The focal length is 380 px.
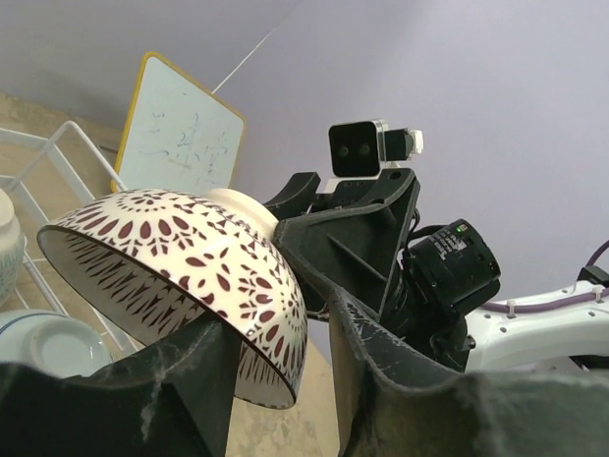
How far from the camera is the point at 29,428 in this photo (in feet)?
0.120

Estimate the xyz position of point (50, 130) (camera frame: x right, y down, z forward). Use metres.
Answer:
(-0.374, -0.145, 0.560)

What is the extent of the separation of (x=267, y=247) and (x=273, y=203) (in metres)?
0.113

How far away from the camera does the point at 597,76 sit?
64.7cm

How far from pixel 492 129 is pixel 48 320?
0.732m

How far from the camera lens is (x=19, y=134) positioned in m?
0.316

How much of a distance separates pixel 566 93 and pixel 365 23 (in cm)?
39.7

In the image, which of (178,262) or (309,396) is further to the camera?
(309,396)

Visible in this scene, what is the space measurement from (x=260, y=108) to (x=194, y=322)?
0.793 meters

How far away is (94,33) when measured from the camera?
560 mm

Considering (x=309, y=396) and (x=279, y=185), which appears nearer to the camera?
(x=309, y=396)

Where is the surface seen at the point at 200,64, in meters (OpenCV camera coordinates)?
(-0.210, -0.332, 0.772)

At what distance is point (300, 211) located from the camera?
0.875 ft

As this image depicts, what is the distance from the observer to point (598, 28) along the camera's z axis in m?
0.646

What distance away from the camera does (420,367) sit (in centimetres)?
7.3

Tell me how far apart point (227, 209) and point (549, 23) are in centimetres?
78.7

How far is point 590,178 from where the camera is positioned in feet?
2.141

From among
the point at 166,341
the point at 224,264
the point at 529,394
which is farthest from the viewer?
the point at 224,264

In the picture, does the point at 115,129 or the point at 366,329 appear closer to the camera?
the point at 366,329

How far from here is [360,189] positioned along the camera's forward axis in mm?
265

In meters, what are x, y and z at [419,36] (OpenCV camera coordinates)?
(0.226, -0.375, 0.744)

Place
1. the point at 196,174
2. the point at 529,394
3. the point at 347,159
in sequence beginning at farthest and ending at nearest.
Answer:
the point at 196,174 → the point at 347,159 → the point at 529,394

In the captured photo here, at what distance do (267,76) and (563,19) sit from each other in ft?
1.852
